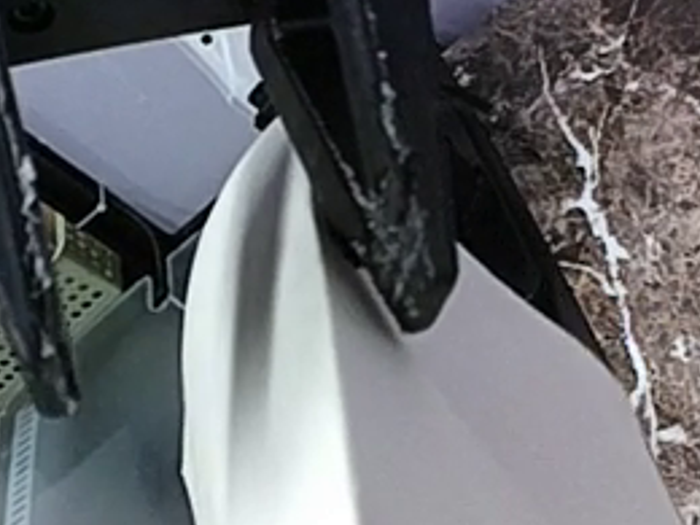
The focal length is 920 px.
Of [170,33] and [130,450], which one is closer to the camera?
[170,33]

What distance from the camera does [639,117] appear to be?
49.3 cm

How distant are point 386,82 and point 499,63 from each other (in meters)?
0.531

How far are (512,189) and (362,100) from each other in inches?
17.30

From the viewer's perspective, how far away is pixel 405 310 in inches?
3.92

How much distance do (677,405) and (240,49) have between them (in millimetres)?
262

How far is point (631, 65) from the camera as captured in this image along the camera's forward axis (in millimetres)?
518

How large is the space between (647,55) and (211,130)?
1.155ft

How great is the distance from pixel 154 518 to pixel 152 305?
0.686 ft

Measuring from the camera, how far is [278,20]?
0.141 metres

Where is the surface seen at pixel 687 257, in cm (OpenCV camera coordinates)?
(16.1, -0.3, 42.1)

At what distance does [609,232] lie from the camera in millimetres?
464

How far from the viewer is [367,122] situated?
99 millimetres

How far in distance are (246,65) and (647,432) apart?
25.4 centimetres

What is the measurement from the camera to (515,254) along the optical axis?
19.34 inches

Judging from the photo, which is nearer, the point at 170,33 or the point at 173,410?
the point at 170,33

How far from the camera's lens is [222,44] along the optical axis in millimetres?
459

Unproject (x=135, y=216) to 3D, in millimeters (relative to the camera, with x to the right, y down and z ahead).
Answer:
(-178, -39, 757)

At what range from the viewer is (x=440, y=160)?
9.7cm

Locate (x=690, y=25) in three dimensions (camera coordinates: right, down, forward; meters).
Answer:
(0.199, -0.136, 0.501)
